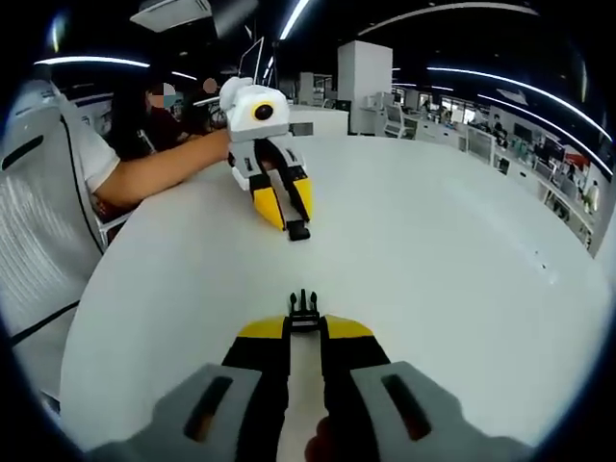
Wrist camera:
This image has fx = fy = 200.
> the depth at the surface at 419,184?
318 millimetres.
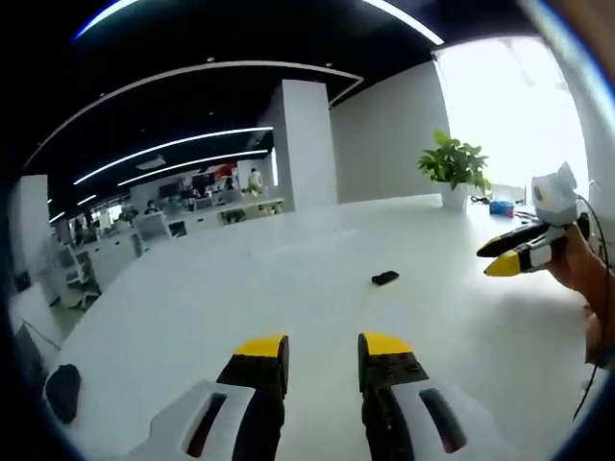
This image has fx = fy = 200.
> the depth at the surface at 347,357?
162 millimetres.
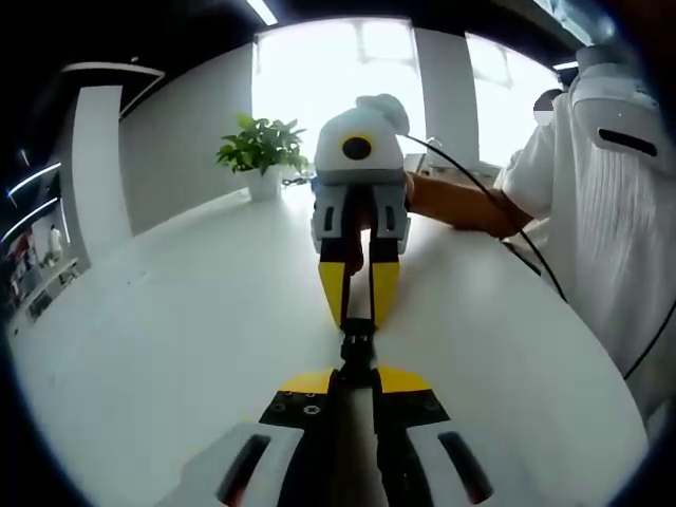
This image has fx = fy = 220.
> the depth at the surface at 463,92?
1527 millimetres.
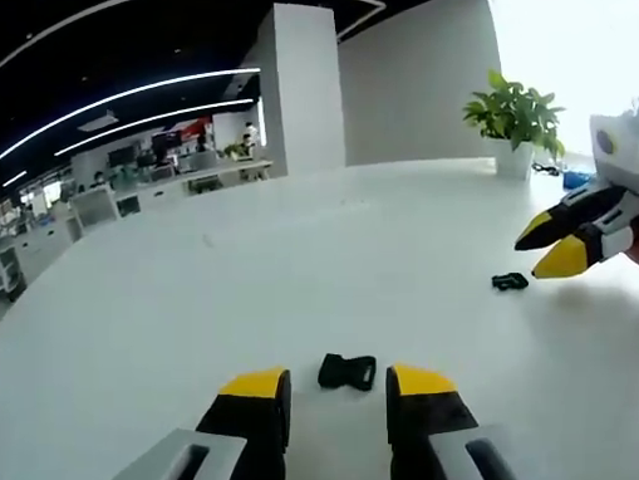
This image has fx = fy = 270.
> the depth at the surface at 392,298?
197 millimetres.
